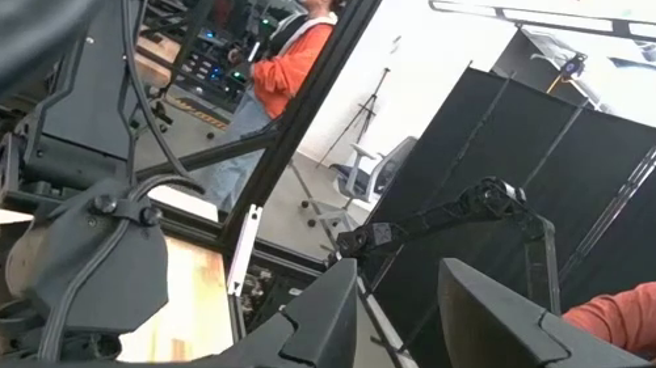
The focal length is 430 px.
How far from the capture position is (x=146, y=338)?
0.491 m

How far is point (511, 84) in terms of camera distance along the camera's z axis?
8.796 feet

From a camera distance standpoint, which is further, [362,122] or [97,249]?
[362,122]

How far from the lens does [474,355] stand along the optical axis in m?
0.079

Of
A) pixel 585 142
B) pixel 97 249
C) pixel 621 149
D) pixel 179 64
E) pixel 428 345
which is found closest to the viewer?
pixel 97 249

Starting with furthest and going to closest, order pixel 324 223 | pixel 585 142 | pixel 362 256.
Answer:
pixel 324 223 > pixel 585 142 > pixel 362 256

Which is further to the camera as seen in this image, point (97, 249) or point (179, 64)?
point (179, 64)

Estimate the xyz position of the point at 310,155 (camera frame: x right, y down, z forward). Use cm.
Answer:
(-16.8, -28.7, 437.3)

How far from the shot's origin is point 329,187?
414.6cm

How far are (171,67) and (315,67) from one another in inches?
69.77

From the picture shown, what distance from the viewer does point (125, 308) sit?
0.218 meters

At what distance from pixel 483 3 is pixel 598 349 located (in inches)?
161.27

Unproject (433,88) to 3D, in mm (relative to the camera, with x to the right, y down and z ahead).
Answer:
(1007, -903, 4005)

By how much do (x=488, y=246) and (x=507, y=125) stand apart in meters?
0.777

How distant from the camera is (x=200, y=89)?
3248 millimetres

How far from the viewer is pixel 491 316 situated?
0.234ft

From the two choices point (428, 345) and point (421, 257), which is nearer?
point (428, 345)

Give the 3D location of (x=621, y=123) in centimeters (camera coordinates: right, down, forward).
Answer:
(141.5, -29.3, 194.4)

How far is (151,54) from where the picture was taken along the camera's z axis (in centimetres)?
217.4

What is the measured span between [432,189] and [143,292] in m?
2.871

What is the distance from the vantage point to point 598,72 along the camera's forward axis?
398.5cm

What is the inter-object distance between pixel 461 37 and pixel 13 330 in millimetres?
4221

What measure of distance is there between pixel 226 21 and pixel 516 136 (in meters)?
2.200
